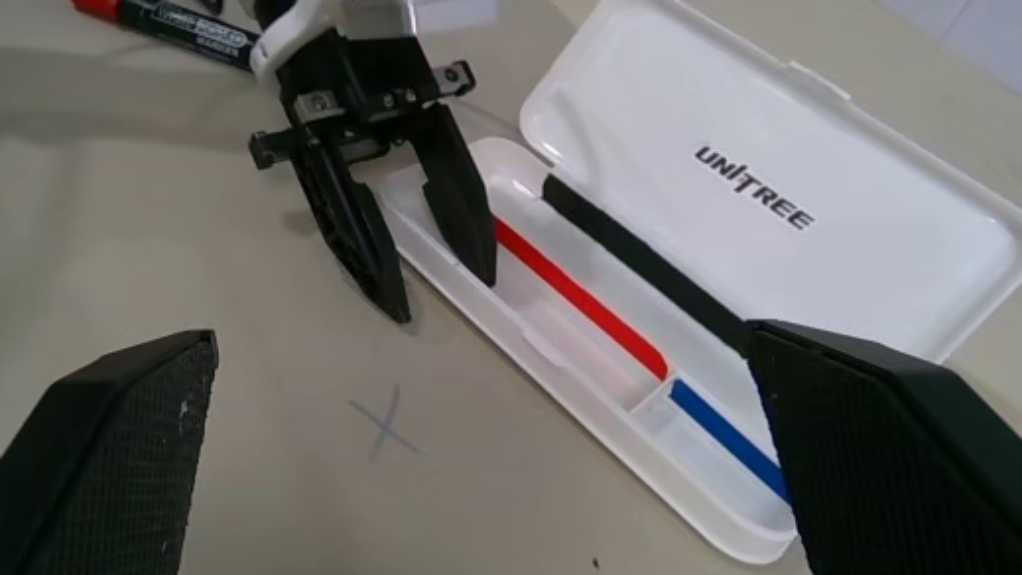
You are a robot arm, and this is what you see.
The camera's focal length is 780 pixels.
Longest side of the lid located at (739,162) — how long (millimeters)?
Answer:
185
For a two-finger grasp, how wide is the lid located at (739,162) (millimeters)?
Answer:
87
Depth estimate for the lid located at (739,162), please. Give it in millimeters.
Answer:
299
